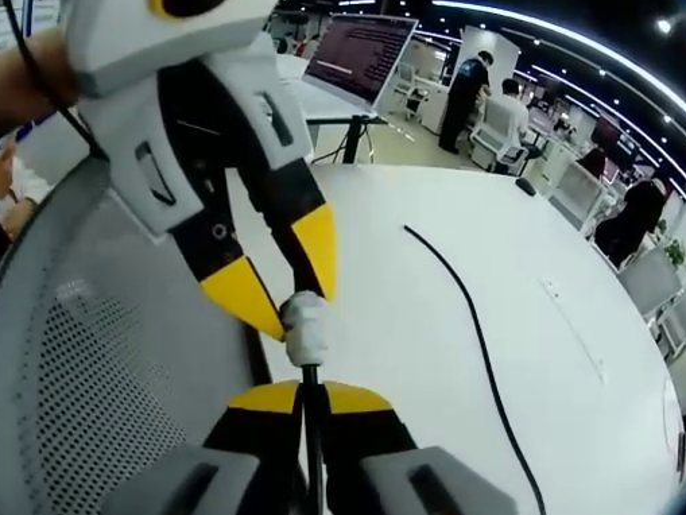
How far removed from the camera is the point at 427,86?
12.898 feet

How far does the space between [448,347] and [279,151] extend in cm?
34.2

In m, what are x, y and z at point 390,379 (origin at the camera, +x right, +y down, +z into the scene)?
(0.057, 0.140, 0.305)

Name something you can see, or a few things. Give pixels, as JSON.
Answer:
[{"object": "cable", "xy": [485, 355]}]

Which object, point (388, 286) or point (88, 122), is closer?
point (88, 122)

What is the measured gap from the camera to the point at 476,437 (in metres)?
0.26

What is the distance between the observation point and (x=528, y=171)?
376.4 cm

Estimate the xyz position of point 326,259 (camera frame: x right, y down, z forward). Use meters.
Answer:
(-0.007, 0.001, 0.125)

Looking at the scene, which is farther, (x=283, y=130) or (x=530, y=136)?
(x=530, y=136)

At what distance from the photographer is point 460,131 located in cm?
337.2

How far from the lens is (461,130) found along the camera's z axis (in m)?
3.35

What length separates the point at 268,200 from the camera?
111 millimetres

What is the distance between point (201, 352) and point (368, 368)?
18.8cm

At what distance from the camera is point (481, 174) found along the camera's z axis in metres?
0.91

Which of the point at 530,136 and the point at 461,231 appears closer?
the point at 461,231

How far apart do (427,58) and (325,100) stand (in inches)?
224.84

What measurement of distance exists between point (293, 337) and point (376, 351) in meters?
0.24

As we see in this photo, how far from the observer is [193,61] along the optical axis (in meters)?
0.08
